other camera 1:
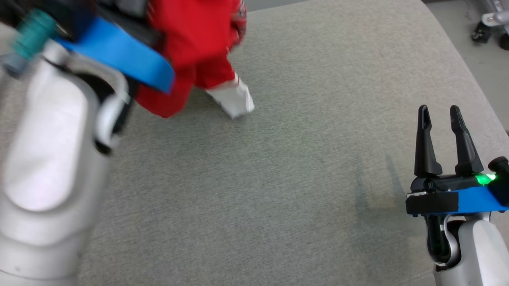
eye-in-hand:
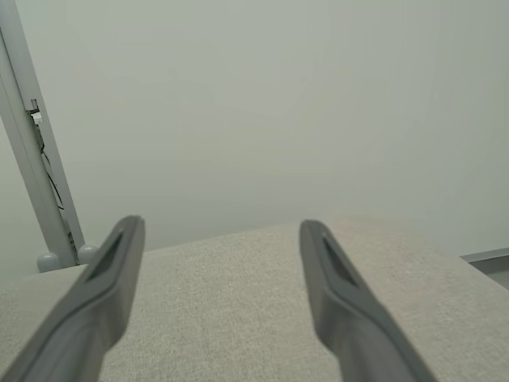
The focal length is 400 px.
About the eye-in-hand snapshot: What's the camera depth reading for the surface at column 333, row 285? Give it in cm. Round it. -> 8
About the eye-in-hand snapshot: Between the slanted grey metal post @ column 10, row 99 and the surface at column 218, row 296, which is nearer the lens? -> surface at column 218, row 296
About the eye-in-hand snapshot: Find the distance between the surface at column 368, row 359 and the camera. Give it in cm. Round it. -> 7
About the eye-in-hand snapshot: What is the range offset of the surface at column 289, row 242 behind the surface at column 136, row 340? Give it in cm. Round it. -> 13
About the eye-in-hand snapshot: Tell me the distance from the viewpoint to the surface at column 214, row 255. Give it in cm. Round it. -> 39
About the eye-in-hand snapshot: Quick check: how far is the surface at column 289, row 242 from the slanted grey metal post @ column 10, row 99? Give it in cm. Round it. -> 47
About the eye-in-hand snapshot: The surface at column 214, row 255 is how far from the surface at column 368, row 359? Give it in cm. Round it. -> 33
